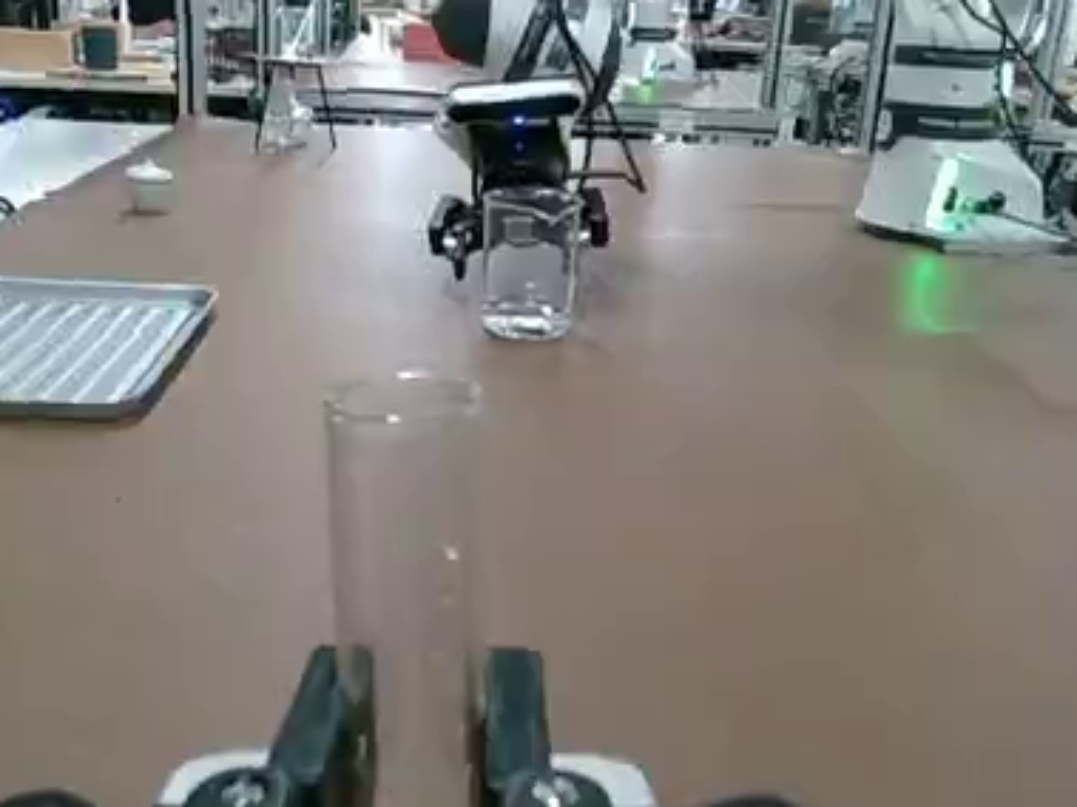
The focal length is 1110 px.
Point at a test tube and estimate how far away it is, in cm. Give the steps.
Location: (404, 430)
Opposite edges: (346, 693), (477, 692)
Apparent span = sqrt((477 - 346)^2 + (693 - 692)^2) = 131 px
Physical span: about 1.6 cm
Distance from the camera = focal length * physical span / apparent span = 1110 * 1.6 / 131 = 13.6 cm
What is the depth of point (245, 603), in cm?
45.3
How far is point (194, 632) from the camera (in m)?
0.43
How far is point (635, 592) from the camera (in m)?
0.48
